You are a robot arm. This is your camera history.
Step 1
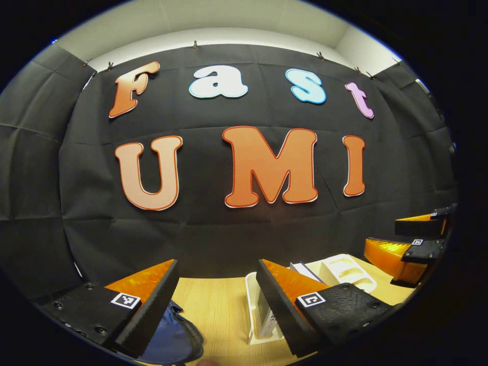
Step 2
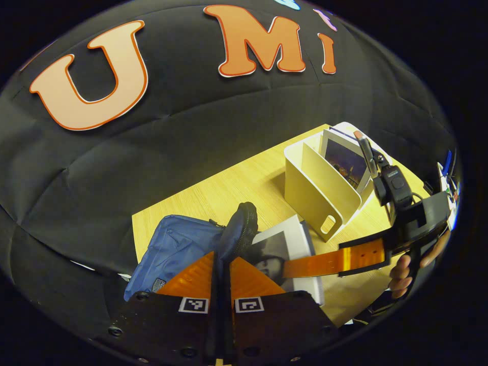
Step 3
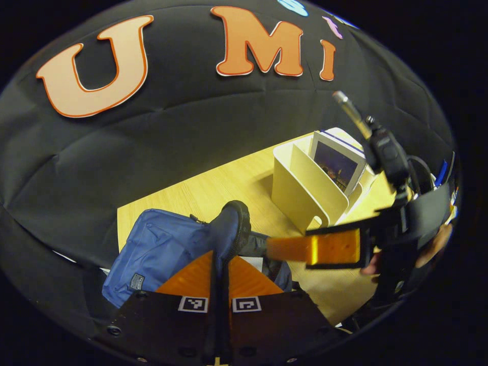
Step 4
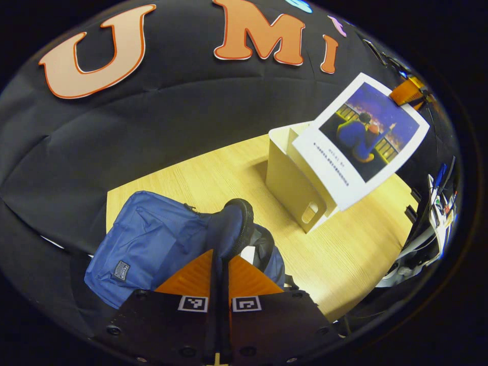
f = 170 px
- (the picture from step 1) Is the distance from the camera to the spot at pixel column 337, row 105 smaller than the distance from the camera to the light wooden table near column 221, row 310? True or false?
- false
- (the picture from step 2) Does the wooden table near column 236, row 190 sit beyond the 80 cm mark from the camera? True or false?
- false
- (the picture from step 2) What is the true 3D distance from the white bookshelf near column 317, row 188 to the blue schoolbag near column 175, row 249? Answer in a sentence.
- The distance separating the white bookshelf near column 317, row 188 and the blue schoolbag near column 175, row 249 is roughly 36.2 cm.
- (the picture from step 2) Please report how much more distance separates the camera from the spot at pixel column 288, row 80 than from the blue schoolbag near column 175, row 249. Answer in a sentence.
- The distance from the camera to the spot at pixel column 288, row 80 minus the distance to the blue schoolbag near column 175, row 249 comes out to 14.4 cm.
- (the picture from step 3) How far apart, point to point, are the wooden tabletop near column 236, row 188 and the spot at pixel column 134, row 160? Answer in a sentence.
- The wooden tabletop near column 236, row 188 and the spot at pixel column 134, row 160 sit about 36.2 cm from each other.
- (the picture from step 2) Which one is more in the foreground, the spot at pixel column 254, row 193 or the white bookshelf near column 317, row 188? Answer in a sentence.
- Checking the spot at pixel column 254, row 193 against the white bookshelf near column 317, row 188, the one with less depth is the white bookshelf near column 317, row 188.
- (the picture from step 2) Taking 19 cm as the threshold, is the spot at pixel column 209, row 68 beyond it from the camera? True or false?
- true
